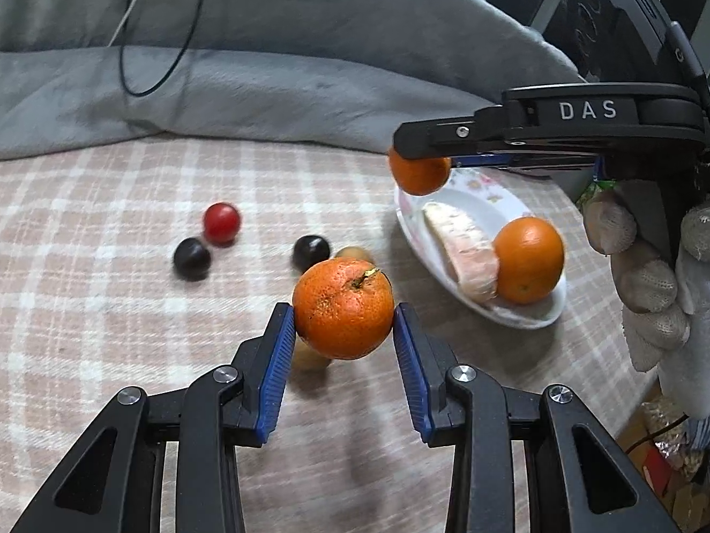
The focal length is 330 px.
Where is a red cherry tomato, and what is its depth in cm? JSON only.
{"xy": [221, 220], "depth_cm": 19.5}
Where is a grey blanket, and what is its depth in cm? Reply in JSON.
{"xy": [328, 41], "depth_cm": 29.5}
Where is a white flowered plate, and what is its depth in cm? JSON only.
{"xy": [471, 191], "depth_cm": 31.5}
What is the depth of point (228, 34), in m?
0.257
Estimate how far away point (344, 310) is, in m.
0.110
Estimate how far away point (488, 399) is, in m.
0.064
